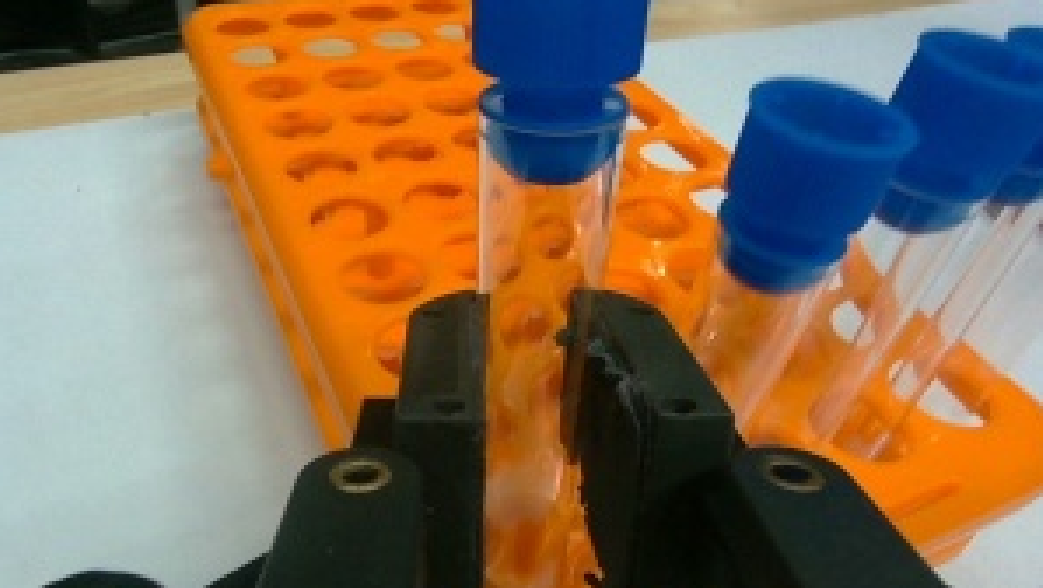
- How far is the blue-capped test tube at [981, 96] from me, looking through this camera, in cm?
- 7.9 centimetres
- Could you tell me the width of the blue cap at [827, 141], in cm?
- 1.4 centimetres
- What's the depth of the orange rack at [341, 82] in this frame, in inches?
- 9.1 inches
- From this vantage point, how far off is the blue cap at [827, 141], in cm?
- 7.3 centimetres
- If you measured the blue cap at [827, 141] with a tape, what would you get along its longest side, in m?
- 0.023 metres
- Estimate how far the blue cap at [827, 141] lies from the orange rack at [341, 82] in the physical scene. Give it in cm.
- 18.3 centimetres
